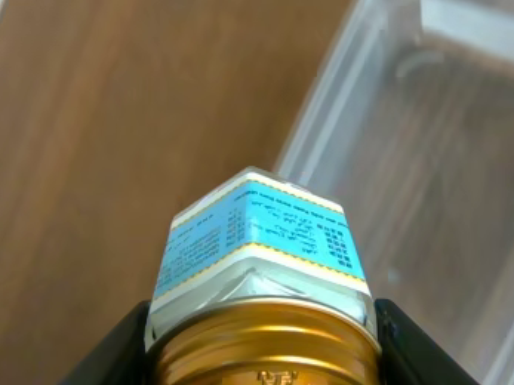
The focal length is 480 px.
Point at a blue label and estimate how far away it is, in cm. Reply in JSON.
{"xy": [261, 215], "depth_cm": 9.2}
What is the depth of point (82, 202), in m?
0.407
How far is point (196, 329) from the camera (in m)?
0.075
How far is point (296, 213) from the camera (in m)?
0.098
